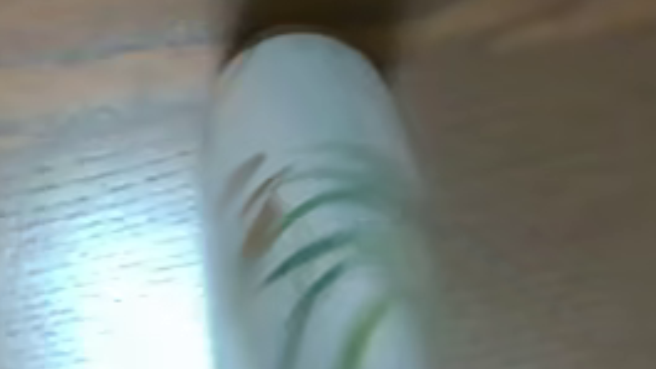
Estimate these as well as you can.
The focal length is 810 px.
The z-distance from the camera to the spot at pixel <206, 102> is 23.8 centimetres.
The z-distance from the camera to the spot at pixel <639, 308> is 27.5 centimetres.
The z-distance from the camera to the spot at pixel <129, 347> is 26.4 centimetres.
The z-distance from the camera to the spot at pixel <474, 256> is 26.3 centimetres.
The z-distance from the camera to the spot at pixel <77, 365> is 26.4 centimetres.
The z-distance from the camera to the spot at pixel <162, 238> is 25.1 centimetres.
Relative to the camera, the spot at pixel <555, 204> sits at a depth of 25.9 centimetres.
